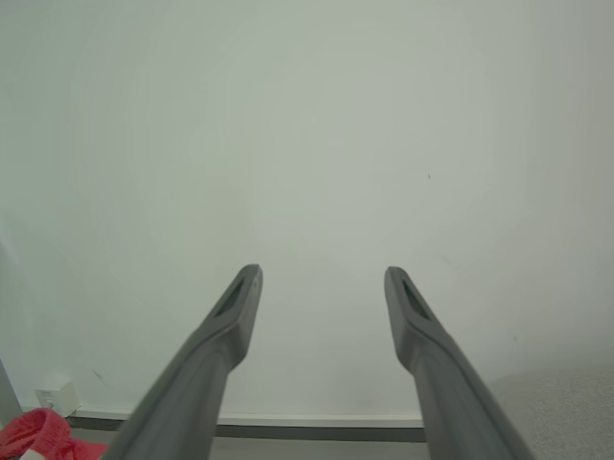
**Question:** Which has more distance from the camera: the spot at pixel (376, 210) or the spot at pixel (20, 128)?
**Answer:** The spot at pixel (20, 128)

**Question:** Please report how much more distance separates the camera from the spot at pixel (24, 402) than from the spot at pixel (242, 68). Roughly is fine.
**Answer:** 31 cm

**Question:** At what distance from the camera does the spot at pixel (391, 166) appear? Roughly is fine.
**Answer:** 58 cm

